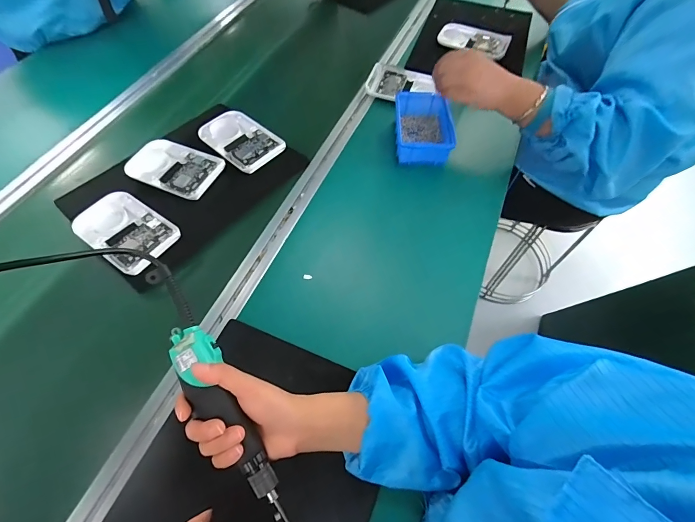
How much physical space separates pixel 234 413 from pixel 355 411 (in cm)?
12.1

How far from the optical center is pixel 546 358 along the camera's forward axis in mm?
310

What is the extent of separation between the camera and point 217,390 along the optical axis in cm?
32.9

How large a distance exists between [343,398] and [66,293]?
0.436m

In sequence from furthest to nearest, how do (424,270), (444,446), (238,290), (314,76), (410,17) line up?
1. (410,17)
2. (314,76)
3. (424,270)
4. (238,290)
5. (444,446)

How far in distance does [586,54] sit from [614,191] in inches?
10.18

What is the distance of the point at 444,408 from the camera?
354mm

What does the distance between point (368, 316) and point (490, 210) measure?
0.274m

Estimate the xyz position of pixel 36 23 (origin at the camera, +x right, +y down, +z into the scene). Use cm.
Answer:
(-68.4, -52.3, 77.3)

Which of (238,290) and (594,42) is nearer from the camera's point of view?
(238,290)

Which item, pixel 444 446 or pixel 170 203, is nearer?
pixel 444 446

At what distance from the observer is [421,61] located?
759 millimetres

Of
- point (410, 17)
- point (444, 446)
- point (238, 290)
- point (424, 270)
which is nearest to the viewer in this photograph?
point (444, 446)

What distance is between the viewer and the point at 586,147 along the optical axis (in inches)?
20.67

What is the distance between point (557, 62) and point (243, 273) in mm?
733

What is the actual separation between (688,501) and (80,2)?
3.864ft

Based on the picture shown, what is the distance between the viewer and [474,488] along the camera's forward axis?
27.7 cm

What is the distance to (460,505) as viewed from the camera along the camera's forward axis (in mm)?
280

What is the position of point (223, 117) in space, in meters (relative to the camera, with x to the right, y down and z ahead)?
(-0.233, -0.269, 0.660)

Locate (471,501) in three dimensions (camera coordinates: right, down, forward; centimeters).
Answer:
(9.5, 18.5, 27.0)

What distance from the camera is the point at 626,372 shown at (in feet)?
0.751

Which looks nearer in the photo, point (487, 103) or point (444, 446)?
point (444, 446)

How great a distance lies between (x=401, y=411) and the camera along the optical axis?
34.8cm
